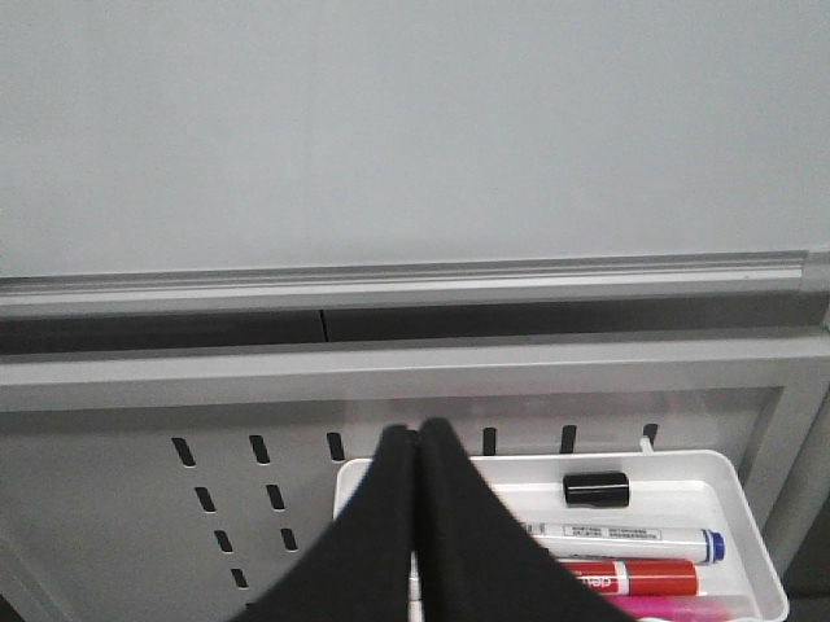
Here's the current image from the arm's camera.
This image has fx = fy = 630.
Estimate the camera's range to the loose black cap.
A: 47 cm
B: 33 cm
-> B
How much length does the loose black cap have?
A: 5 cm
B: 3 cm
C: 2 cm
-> B
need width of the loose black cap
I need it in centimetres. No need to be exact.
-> 2 cm
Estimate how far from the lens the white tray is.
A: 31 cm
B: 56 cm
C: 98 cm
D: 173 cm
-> A
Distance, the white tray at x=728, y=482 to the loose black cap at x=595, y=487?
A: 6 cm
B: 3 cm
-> A
